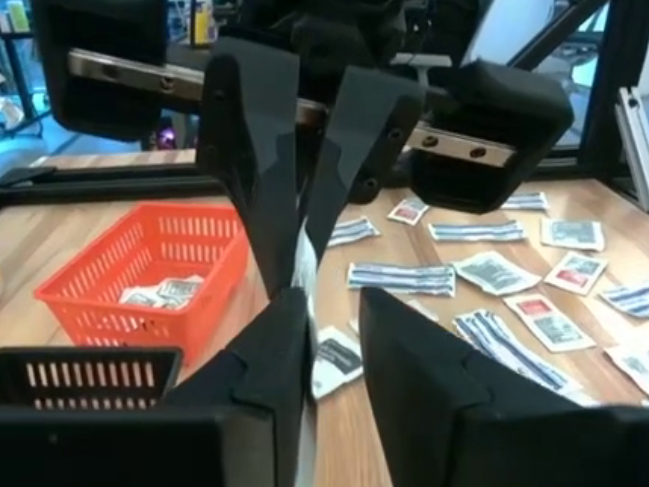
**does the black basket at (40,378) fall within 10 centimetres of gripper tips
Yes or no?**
No

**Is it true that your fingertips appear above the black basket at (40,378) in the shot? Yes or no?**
Yes

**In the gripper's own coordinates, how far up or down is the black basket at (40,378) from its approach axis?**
12.1 centimetres down

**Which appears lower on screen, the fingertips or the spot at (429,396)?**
The spot at (429,396)

